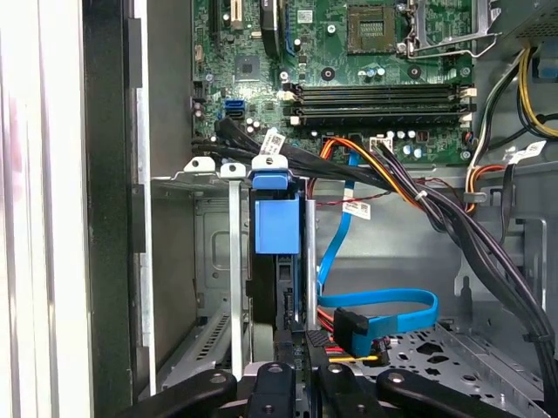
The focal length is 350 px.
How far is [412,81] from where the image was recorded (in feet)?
0.987

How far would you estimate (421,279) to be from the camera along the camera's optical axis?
0.321 metres

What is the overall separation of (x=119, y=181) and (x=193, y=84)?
0.177 meters

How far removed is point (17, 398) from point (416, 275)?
16.17 inches

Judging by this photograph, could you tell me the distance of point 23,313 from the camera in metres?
0.342

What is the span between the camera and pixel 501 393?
20.4 cm

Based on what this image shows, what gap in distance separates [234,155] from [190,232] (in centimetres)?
9.0

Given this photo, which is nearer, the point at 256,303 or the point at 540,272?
the point at 256,303

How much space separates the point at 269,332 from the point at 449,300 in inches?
8.69

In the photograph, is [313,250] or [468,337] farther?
[468,337]

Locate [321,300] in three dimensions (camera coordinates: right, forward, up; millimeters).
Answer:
(27, 208, -53)

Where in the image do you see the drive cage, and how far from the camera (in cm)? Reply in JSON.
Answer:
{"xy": [213, 174], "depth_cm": 17.0}

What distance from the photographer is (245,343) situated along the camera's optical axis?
0.574 feet

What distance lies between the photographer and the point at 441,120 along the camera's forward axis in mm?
290

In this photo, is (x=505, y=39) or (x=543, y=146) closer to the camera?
(x=543, y=146)

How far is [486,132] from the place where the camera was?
29.5 centimetres

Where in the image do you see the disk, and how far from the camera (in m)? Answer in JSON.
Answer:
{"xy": [276, 229], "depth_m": 0.168}

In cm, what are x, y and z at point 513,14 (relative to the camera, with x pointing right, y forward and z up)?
(17.5, 25.4, 14.7)

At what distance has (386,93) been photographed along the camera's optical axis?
296mm
